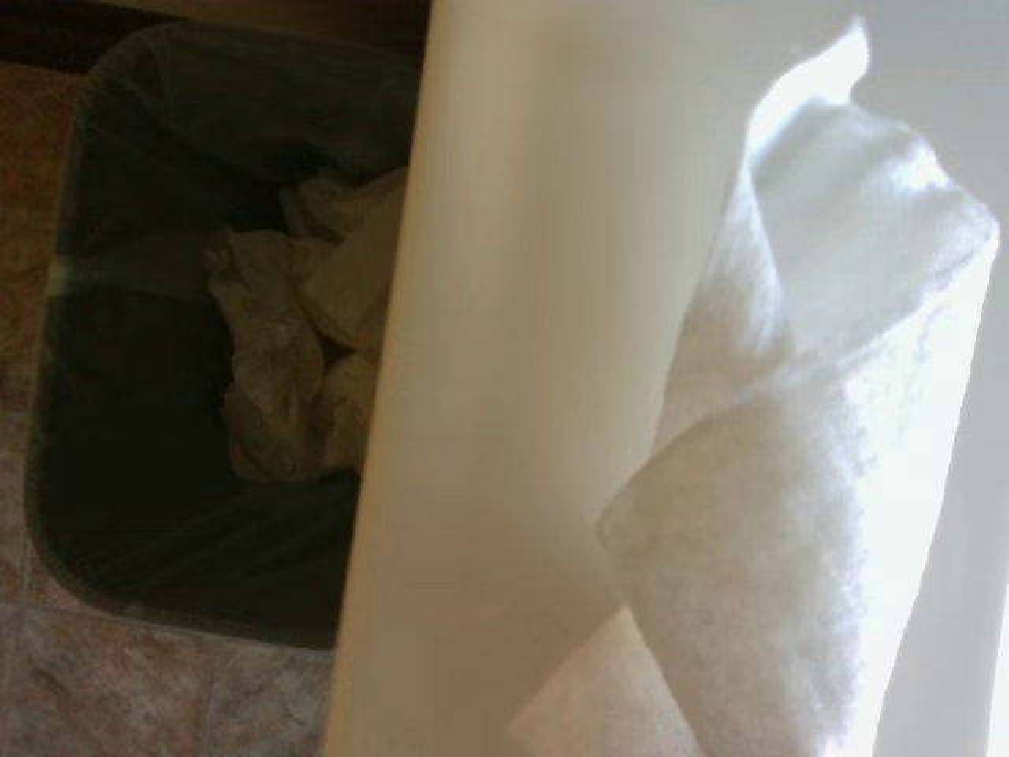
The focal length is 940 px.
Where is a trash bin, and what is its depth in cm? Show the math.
Pixel: (201, 119)
Edges: (168, 623), (256, 33)
Apparent size = √((256 - 168)² + (623 - 33)²) = 597 px
Real size ≈ 36.6 cm
Depth = focal length · real size / apparent size = 940 · 36.6 / 597 = 57.6 cm
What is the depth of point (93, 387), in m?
0.63
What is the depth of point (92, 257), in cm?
60.8
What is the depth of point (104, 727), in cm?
98.6
